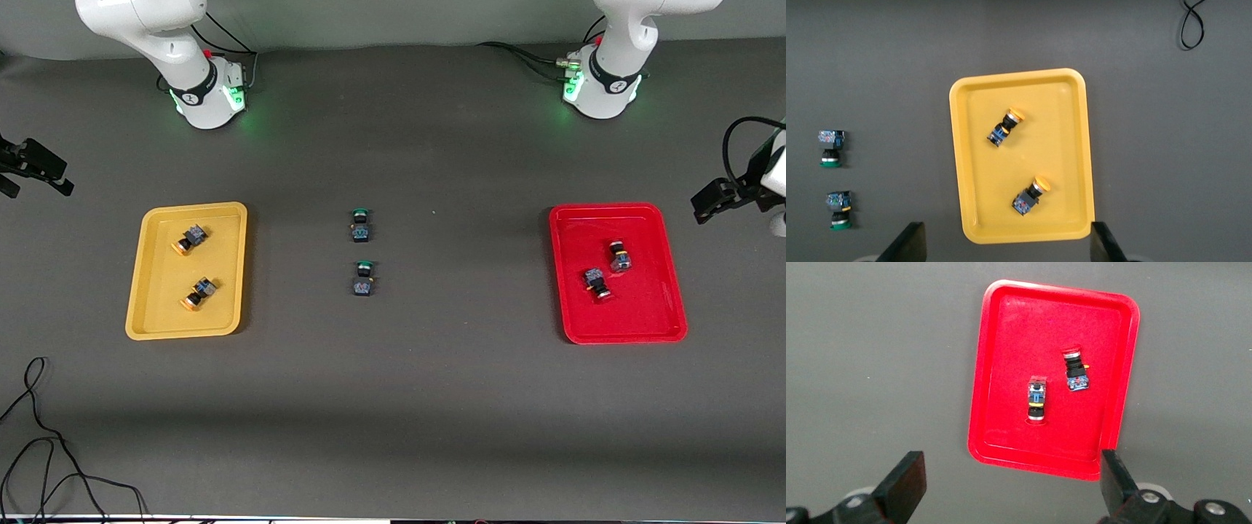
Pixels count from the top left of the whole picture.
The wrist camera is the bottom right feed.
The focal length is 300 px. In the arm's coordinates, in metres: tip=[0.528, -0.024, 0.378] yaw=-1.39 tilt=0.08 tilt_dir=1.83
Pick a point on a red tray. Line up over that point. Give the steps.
Red tray: pixel (1007, 361)
Where the gripper would land: (1043, 370)
Gap right in the image ~ -0.066 m
Gap up in the image ~ 0.017 m
Image right, in the arm's axes = (cos(yaw), sin(yaw)) = (cos(-1.39), sin(-1.39)) = (0.180, -0.984)
Image up, in the arm's axes = (-sin(yaw), cos(yaw)) = (0.984, 0.180)
Move = gap right * image right + gap up * image up = -0.066 * (0.180, -0.984) + 0.017 * (0.984, 0.180) = (0.005, 0.068) m
New position = tip + move = (0.528, -0.024) + (0.005, 0.068) = (0.533, 0.044) m
Distance to move = sqrt(0.005**2 + 0.068**2) = 0.068 m
Lined up before the move (within 0.02 m)? 0.068 >= 0.02, so no
